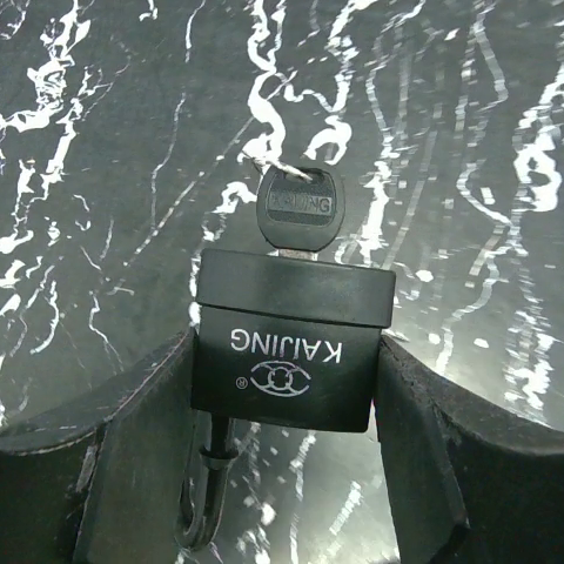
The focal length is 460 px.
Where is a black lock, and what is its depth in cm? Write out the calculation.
Location: (291, 328)
Opposite edges: (280, 424), (299, 260)
Span in the image = √((299 - 280)² + (424 - 260)²) = 165 px
Real span ≈ 4.8 cm
Depth = focal length × real span / span in the image = 460 × 4.8 / 165 = 13.4 cm
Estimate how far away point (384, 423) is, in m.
0.122
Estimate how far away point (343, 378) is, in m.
0.132
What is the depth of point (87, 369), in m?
0.246
